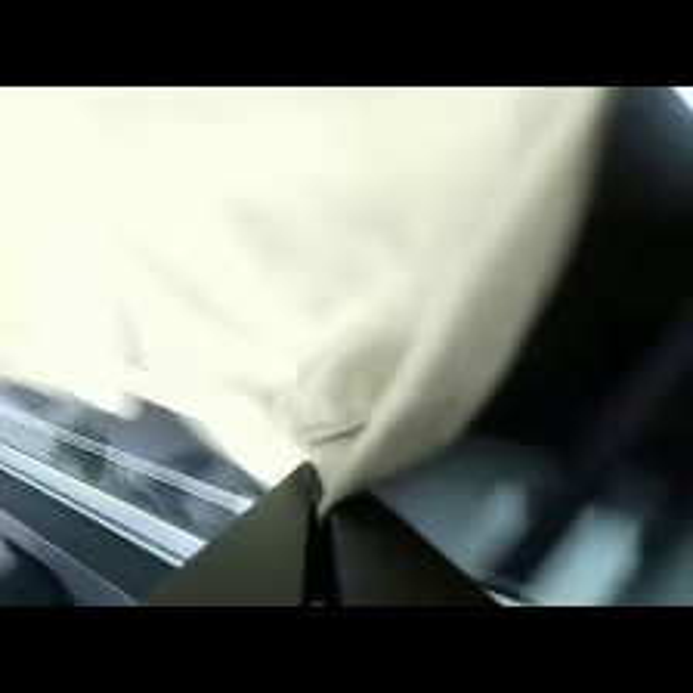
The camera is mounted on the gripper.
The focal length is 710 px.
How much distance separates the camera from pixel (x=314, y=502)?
139 millimeters

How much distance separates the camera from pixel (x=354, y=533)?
124 millimeters

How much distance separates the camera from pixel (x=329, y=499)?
141 millimeters

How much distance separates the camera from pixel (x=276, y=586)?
105 millimeters

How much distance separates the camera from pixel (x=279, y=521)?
128 millimeters

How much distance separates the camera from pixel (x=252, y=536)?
121 millimeters

